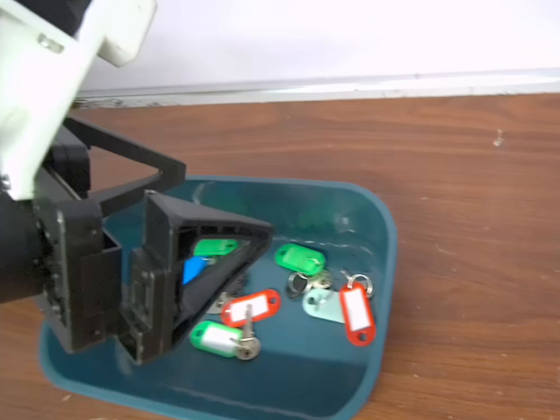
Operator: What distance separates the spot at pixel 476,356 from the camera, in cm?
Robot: Approximately 24.4 cm.
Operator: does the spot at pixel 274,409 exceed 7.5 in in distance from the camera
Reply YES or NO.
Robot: YES
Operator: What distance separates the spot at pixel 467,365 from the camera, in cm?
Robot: Close to 24.3 cm.
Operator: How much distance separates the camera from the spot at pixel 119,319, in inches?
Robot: The depth is 7.0 in.
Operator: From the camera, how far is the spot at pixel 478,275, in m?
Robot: The camera is 0.277 m from the spot at pixel 478,275.
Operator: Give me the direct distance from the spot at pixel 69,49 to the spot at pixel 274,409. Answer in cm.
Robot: Somewhere around 23.5 cm.
